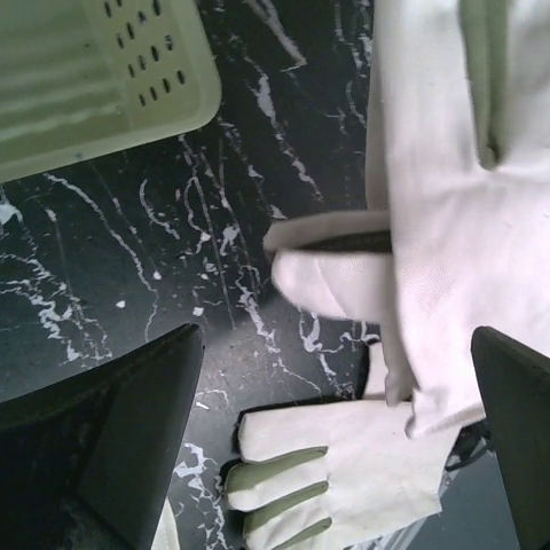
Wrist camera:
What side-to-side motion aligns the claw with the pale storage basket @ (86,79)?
left by 0.135 m
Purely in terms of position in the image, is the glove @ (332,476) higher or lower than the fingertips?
lower
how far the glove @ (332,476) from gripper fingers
approx. 0.275 m
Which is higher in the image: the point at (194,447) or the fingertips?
the fingertips
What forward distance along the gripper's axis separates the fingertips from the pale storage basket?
approx. 0.151 m
